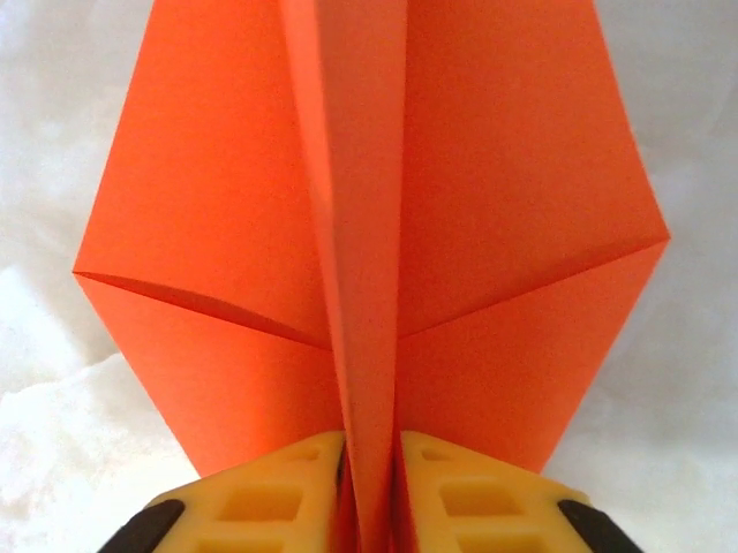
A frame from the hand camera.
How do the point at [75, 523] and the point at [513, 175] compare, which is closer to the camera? the point at [513, 175]
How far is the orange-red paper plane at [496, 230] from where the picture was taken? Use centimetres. ~7.8 cm
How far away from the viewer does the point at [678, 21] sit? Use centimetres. ~8.2 cm
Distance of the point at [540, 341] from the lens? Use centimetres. ~8.2 cm
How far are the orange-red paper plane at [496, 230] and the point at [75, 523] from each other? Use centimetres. ~11.1 cm
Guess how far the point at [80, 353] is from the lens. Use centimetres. ~9.6 cm
